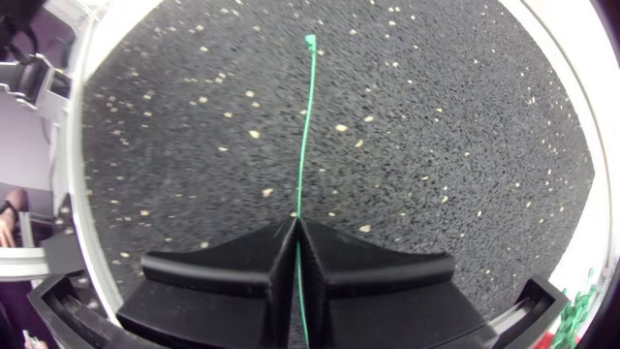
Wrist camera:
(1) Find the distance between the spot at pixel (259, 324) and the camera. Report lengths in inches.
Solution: About 1.4 inches
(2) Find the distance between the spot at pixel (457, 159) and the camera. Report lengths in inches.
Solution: About 4.9 inches
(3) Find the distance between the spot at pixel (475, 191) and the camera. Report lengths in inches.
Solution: About 4.7 inches
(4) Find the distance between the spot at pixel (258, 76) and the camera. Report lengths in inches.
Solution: About 6.3 inches
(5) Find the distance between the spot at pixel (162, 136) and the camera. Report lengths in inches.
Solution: About 6.5 inches
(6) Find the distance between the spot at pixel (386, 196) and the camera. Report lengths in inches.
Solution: About 5.1 inches
